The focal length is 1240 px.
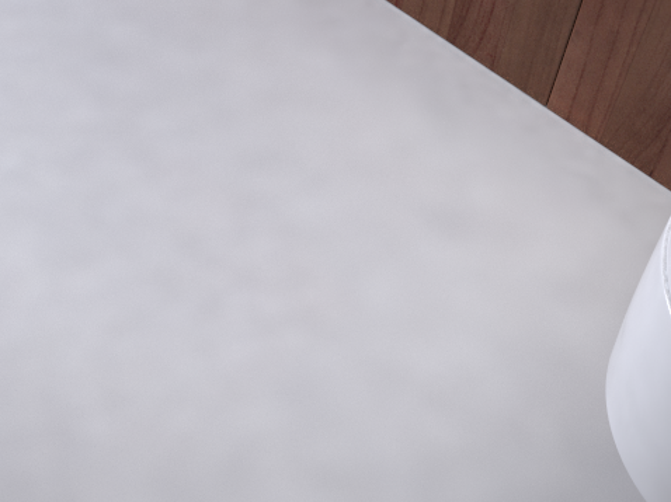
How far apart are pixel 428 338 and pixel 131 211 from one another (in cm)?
35

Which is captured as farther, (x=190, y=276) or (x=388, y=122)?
(x=388, y=122)

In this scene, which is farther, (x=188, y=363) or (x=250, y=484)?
(x=188, y=363)

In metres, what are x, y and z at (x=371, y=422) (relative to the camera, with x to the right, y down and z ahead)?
(0.03, 0.17, 1.22)

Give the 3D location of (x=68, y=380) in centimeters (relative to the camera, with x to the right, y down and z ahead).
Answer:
(-26, 13, 121)

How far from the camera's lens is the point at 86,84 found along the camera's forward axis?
4.84ft

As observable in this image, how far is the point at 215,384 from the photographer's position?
1.23 m

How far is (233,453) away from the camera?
1182 millimetres

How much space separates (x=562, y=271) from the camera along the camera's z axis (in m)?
1.37

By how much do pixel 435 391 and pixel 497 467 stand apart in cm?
10

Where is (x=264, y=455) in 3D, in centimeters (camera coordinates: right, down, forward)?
(-7, 20, 119)

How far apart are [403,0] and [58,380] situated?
70cm

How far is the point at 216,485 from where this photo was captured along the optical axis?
116 centimetres

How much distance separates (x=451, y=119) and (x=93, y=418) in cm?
58

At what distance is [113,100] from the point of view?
1.46m

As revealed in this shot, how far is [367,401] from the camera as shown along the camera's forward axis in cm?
124

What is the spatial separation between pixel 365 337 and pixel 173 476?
0.84ft

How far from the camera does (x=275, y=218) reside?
54.2 inches

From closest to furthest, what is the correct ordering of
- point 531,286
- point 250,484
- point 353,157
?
point 250,484 → point 531,286 → point 353,157

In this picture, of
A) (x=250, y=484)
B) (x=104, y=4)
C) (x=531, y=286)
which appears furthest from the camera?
(x=104, y=4)

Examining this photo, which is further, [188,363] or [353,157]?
[353,157]

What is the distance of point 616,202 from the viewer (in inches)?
57.0

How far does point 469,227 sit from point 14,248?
0.50 meters
